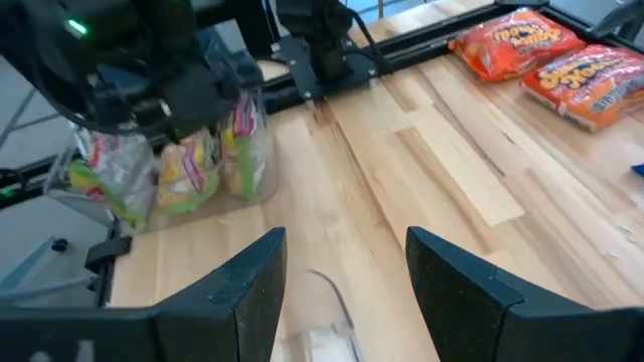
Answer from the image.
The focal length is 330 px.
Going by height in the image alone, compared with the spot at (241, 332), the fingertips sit higher.
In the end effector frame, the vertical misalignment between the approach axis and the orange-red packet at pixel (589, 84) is 1.2 in up.
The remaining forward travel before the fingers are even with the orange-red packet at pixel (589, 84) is 12.0 in.
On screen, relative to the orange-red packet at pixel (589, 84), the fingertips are lower.
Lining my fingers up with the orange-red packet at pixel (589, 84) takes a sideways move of 12.1 in right.
